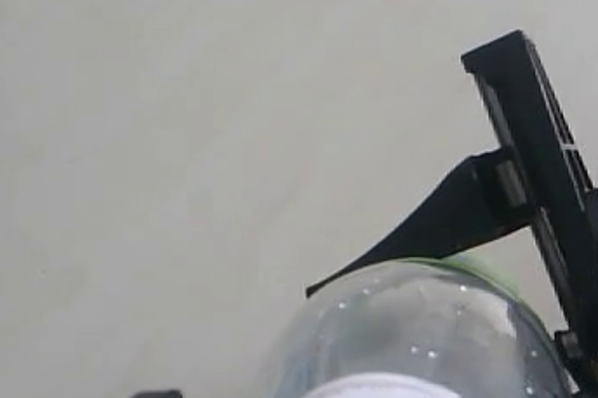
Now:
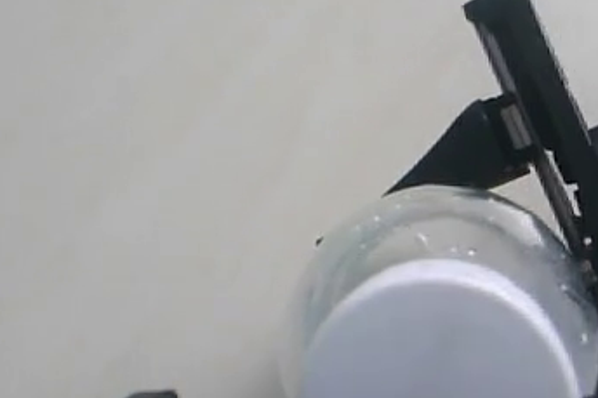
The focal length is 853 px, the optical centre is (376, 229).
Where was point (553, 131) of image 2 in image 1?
[546, 193]
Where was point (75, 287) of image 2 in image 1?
[78, 312]
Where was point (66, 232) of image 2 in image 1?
[72, 255]
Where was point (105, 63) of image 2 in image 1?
[118, 85]
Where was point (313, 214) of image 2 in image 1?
[318, 247]
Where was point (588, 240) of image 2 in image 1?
[577, 310]
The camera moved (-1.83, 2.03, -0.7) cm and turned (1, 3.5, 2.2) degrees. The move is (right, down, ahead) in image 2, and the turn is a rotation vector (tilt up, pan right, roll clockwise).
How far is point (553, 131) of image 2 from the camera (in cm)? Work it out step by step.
In image 1: (546, 193)
Lens distortion: small
With the camera's turn undone = (546, 193) rotated by (-1, -3.5, -2.2) degrees = (491, 203)
Shift in y = 203 - 131 = 72 px
Pixels from centre = 203 - 229 = -26 px
Depth = (focal length × move down - pixels from centre × move ahead) / shift = (853 × 2.03 - (-26) × (-0.7)) / 72 = (1731.59 - 18.2) / 72 = 1713.39 / 72 = 23.8 cm
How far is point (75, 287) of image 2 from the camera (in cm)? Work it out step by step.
In image 1: (78, 312)
Lens distortion: small
With the camera's turn undone = (78, 312) rotated by (-1, -3.5, -2.2) degrees = (21, 342)
Shift in y = 342 - 287 = 55 px
Pixels from centre = 342 - 229 = 113 px
Depth = (focal length × move down - pixels from centre × move ahead) / shift = (853 × 2.03 - 113 × (-0.7)) / 55 = (1731.59 - (-79.1)) / 55 = 1810.69 / 55 = 32.9 cm
